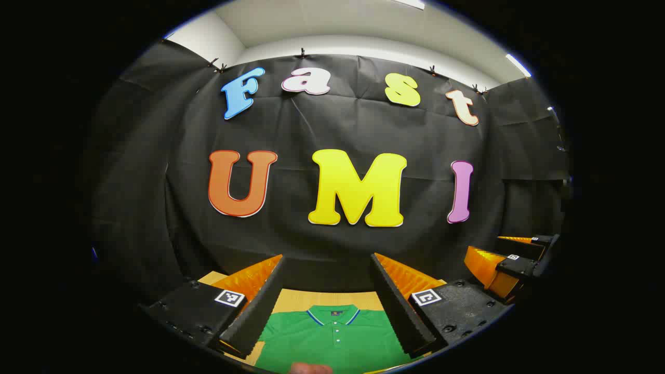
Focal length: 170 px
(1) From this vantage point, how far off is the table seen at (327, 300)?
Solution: 19.0 inches.
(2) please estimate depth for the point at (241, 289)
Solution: 3.1 inches.
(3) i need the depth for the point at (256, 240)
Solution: 22.0 inches.
